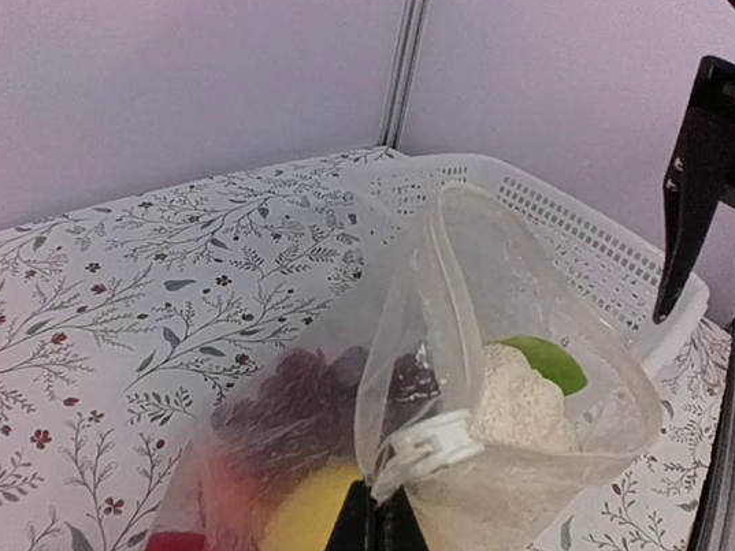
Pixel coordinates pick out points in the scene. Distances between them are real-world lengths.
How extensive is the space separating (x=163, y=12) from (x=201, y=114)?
158 mm

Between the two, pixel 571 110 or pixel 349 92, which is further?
pixel 349 92

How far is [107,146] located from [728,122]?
613mm

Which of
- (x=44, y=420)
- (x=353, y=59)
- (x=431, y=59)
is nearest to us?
(x=44, y=420)

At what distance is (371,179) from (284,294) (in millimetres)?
150

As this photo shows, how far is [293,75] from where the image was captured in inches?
26.80

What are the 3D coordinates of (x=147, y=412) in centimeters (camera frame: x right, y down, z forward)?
(-16.1, 10.1, 30.7)

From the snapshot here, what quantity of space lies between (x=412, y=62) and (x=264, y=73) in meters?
0.335

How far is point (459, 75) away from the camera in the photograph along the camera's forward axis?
789 millimetres

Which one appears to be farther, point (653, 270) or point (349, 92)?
point (349, 92)

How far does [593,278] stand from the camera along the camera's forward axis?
0.513 meters

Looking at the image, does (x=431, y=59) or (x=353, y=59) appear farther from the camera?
(x=431, y=59)

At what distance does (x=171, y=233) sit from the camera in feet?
1.658

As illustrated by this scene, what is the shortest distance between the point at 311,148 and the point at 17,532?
711mm

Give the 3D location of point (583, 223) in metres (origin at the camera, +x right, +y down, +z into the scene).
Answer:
(0.258, -0.061, 0.515)

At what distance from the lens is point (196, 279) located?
1.458 feet

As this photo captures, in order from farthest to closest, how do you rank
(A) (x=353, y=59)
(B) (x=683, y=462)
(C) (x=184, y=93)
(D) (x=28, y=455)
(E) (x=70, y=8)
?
(A) (x=353, y=59), (C) (x=184, y=93), (E) (x=70, y=8), (B) (x=683, y=462), (D) (x=28, y=455)

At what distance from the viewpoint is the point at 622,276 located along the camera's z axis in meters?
0.485

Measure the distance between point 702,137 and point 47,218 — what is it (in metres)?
0.638

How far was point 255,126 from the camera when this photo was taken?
0.677 metres

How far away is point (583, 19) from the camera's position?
603 millimetres

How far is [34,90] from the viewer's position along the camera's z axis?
409mm

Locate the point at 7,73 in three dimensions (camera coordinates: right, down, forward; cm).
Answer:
(-39.8, -21.9, 37.4)
